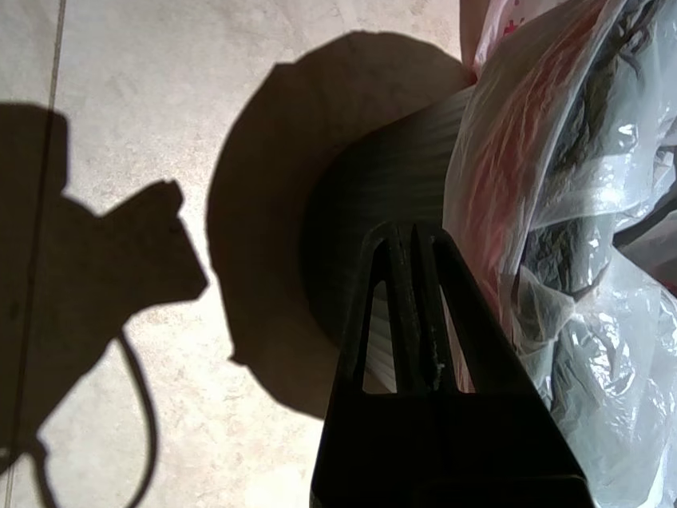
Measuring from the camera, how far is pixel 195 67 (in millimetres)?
351

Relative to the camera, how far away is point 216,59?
0.355 metres

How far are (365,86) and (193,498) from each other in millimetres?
326

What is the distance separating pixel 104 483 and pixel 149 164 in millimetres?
216

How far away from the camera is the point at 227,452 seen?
0.379 meters

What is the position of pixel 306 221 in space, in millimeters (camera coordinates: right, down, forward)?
(-24, -24, 388)

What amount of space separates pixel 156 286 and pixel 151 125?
0.348ft

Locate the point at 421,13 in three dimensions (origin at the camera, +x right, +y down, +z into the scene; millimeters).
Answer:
(64, -186, 402)

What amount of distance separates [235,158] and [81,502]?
25.1 centimetres

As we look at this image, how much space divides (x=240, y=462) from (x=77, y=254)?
18.5 centimetres

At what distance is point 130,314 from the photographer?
35.1 cm

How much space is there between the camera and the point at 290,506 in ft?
1.310

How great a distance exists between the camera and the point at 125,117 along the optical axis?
0.340 m

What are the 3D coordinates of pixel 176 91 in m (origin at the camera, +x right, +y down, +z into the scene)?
(-0.108, -0.107, 0.349)

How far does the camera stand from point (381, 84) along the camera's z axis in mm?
398

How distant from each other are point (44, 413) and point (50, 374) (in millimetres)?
25

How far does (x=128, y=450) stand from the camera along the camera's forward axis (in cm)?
35.6

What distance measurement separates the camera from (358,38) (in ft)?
1.267
